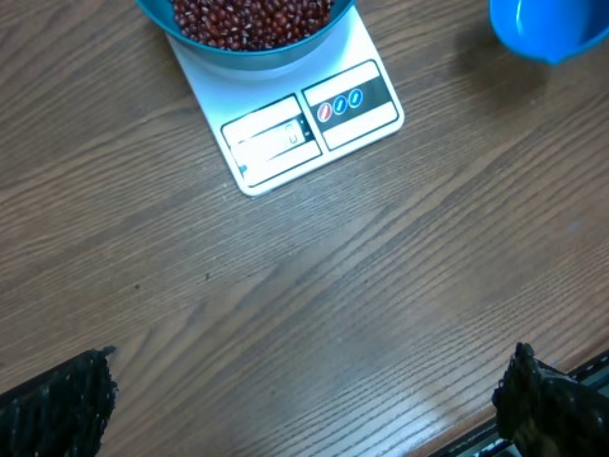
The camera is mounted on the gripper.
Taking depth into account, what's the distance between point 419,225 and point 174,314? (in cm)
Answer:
22.1 cm.
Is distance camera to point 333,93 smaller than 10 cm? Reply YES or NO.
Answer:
NO.
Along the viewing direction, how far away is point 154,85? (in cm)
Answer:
35.5 cm.
